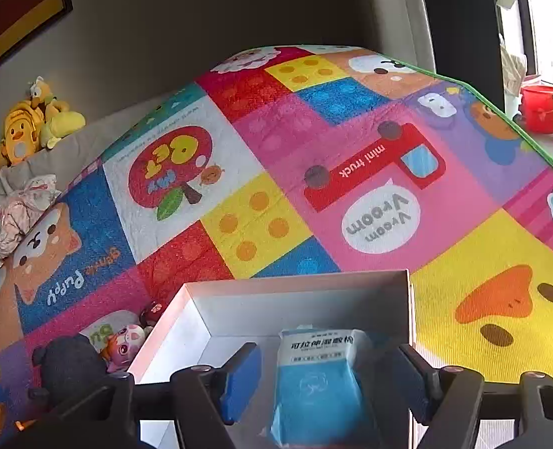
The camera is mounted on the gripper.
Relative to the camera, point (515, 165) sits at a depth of 39cm.
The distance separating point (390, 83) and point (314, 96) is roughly 12cm.
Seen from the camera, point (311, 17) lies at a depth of 109cm.
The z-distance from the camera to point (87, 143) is 119cm.
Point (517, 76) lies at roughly 107cm from the camera.
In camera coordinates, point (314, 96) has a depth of 49cm.
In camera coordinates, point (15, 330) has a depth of 40cm.
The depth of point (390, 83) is 50cm.
